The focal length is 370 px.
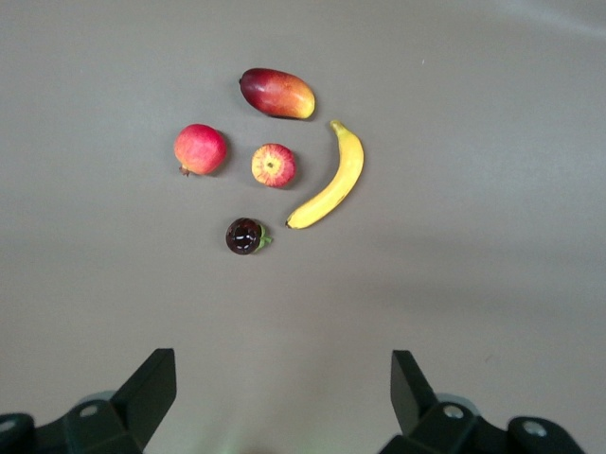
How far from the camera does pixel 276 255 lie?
64.8 centimetres

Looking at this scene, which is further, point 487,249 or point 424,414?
point 487,249

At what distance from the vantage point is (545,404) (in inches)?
26.17

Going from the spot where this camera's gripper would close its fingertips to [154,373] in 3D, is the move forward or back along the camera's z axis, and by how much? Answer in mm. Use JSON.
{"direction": "back", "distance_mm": 34}

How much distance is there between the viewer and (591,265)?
0.63m

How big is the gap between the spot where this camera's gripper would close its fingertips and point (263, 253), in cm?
48.9

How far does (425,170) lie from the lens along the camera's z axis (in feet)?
2.02

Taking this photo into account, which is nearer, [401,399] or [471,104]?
[401,399]

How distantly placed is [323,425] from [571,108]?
701 millimetres

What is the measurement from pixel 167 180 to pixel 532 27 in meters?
0.65

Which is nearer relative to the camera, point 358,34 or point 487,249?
point 358,34

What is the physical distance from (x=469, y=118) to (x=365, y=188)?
0.20m

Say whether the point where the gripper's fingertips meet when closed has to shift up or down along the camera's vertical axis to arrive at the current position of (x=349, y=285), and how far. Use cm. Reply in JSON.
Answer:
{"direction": "down", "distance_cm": 3.3}

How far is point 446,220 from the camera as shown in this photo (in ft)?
2.06

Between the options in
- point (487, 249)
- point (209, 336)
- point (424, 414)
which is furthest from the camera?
point (209, 336)

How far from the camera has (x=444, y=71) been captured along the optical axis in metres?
0.59

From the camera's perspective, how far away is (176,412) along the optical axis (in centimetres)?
69.9

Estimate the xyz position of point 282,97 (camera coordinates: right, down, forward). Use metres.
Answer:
(-0.036, -0.204, 0.560)

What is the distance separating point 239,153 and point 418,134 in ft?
0.99

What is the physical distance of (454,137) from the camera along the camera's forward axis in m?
0.61

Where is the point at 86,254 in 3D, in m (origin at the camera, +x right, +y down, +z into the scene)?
(-0.398, 0.043, 0.662)

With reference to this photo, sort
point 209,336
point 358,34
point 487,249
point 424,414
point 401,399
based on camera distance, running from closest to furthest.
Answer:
point 424,414 < point 401,399 < point 358,34 < point 487,249 < point 209,336

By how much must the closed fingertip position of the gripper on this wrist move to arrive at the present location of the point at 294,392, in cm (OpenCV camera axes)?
(-1.0, 23.8, 51.8)

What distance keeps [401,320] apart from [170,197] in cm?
46.1

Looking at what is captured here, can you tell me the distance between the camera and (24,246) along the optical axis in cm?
66.4

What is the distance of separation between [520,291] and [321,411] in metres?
0.42

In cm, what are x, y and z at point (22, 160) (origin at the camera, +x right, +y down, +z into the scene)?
(-50.0, -12.5, 64.1)
